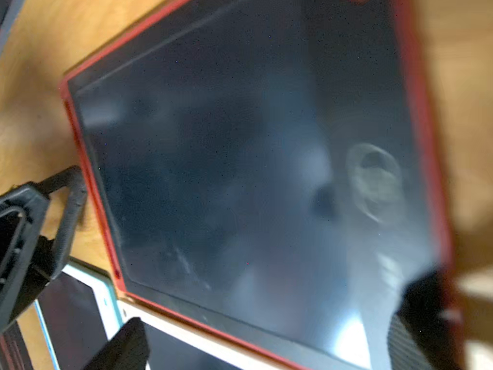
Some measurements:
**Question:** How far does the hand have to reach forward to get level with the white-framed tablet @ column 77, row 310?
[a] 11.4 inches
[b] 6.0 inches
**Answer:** [b] 6.0 inches

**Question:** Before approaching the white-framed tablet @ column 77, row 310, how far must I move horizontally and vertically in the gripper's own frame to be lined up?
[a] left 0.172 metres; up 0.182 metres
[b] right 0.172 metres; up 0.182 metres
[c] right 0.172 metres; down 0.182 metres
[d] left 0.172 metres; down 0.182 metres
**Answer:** [d] left 0.172 metres; down 0.182 metres

